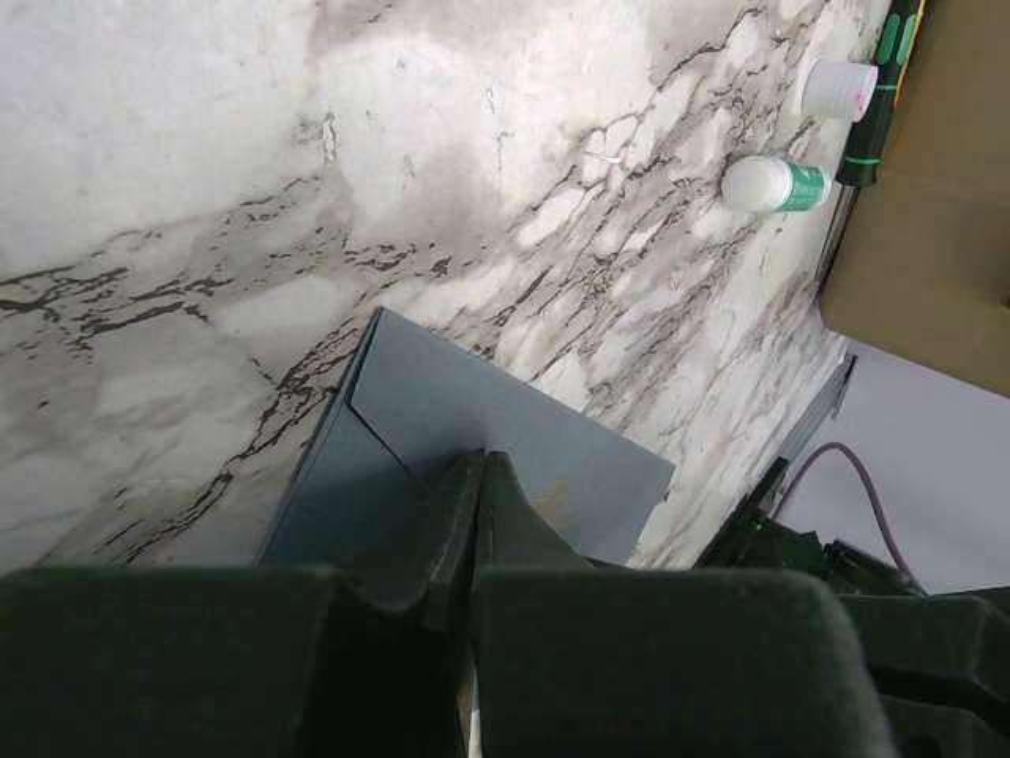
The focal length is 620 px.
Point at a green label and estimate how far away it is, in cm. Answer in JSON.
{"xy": [808, 177], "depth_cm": 22.7}
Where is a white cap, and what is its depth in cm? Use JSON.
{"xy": [840, 87], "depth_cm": 23.3}
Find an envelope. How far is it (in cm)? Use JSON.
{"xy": [418, 401], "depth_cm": 12.7}
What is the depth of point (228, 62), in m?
0.07
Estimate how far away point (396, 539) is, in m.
0.09
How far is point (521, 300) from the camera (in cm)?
14.4
